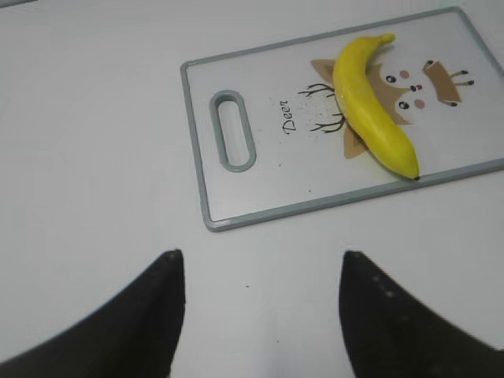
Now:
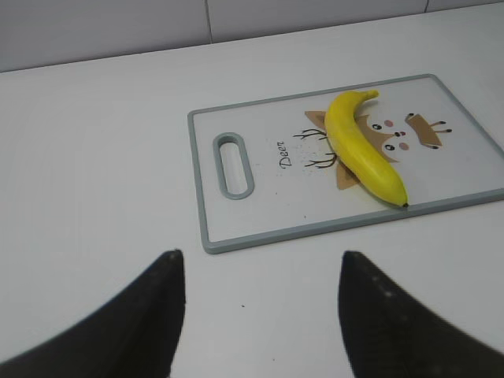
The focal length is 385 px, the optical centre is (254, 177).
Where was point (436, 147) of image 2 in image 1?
[455, 104]
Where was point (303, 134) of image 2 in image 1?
[309, 90]
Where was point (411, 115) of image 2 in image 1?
[430, 63]
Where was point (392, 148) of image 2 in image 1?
[406, 106]
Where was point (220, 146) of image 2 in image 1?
[217, 106]
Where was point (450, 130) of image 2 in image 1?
[472, 82]
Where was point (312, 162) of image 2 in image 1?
[318, 126]
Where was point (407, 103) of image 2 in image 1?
[427, 47]
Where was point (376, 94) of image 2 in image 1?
[392, 38]
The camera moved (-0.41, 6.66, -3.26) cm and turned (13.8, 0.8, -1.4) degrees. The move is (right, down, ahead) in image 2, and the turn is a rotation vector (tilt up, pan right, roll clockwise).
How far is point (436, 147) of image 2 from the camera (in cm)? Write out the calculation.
Same point in image 1: (455, 104)
Lens distortion: small
Corrected for the turn = (455, 104) rotated by (-13.8, -0.8, 1.4) degrees = (446, 203)
Parallax in y = 203 - 147 = 56 px
Pixels from centre = 203 - 177 = 26 px
Depth = (focal length · move down - pixels from centre · move ahead) / parallax = (385 · 6.66 - 26 · (-3.26)) / 56 = (2564.1 - (-84.76)) / 56 = 2648.86 / 56 = 47.3 cm
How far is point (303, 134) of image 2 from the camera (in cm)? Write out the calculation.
Same point in image 1: (309, 90)
Lens distortion: small
Corrected for the turn = (309, 90) rotated by (-13.8, -0.8, 1.4) degrees = (303, 185)
Parallax in y = 185 - 134 = 51 px
Pixels from centre = 185 - 177 = 8 px
Depth = (focal length · move down - pixels from centre · move ahead) / parallax = (385 · 6.66 - 8 · (-3.26)) / 51 = (2564.1 - (-26.08)) / 51 = 2590.18 / 51 = 50.8 cm
